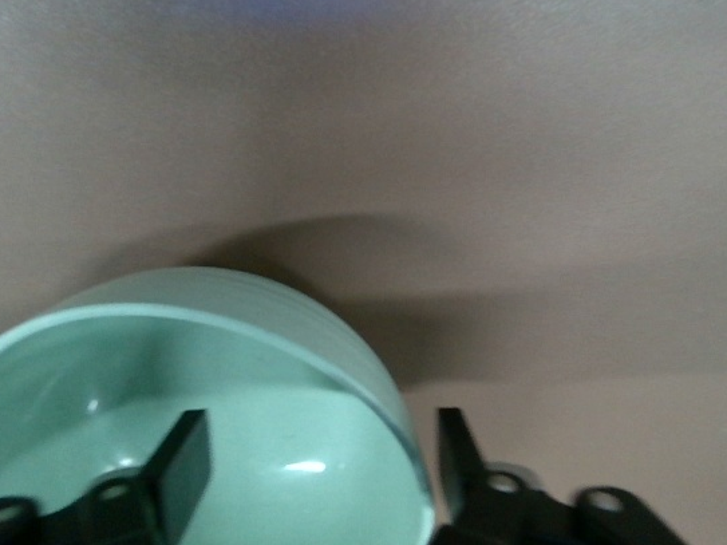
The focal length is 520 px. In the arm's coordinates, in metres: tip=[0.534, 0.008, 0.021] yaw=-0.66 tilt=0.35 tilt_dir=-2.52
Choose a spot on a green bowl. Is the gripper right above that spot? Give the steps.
Green bowl: pixel (67, 402)
Where the gripper would land: (333, 379)
Error right in the image ≈ -0.084 m
Error up in the image ≈ 0.004 m
Image right, in the arm's axes = (cos(yaw), sin(yaw)) = (cos(-0.66), sin(-0.66)) = (0.790, -0.613)
Image up, in the arm's axes = (-sin(yaw), cos(yaw)) = (0.613, 0.790)
Move = error right · image right + error up · image up = -0.084 · (0.790, -0.613) + 0.004 · (0.613, 0.790) = (-0.064, 0.055) m
New position = tip + move = (0.534, 0.008) + (-0.064, 0.055) = (0.470, 0.063) m
Length of the move = √((-0.064)² + 0.055²) = 0.084 m
Lined up (within 0.02 m)? 0.084 ≥ 0.02, so no
